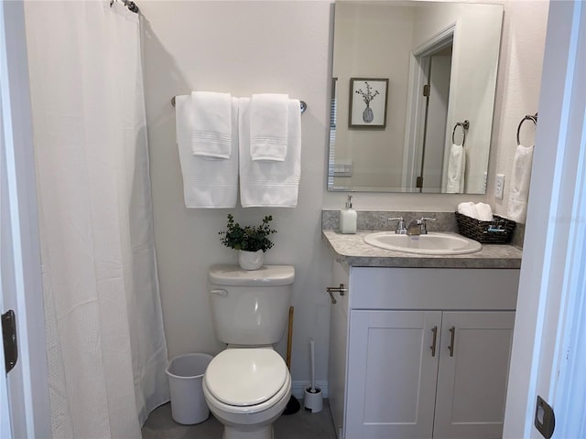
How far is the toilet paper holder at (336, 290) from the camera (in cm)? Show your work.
Opposite edges: (329, 296), (347, 289)
Real span ≈ 8.7 cm
Apparent span = sqrt((347 - 329)^2 + (296 - 289)^2) = 19 px
Focal length ≈ 440 px
Distance = focal length * real span / apparent span = 440 * 8.7 / 19 = 201.5 cm
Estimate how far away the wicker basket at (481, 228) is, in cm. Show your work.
Opposite edges: (456, 225), (515, 230)
Real span ≈ 26.5 cm
Apparent span = sqrt((515 - 456)^2 + (230 - 225)^2) = 59 px
Distance = focal length * real span / apparent span = 440 * 26.5 / 59 = 197.6 cm
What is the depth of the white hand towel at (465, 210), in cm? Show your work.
Opposite edges: (456, 210), (476, 210)
Real span ≈ 9.5 cm
Apparent span = 476 - 456 = 20 px
Distance = focal length * real span / apparent span = 440 * 9.5 / 20 = 209.0 cm
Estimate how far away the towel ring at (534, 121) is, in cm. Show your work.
Opposite edges: (537, 113), (516, 140)
Real span ≈ 14.3 cm
Apparent span = sqrt((537 - 516)^2 + (140 - 113)^2) = 34 px
Distance = focal length * real span / apparent span = 440 * 14.3 / 34 = 185.1 cm
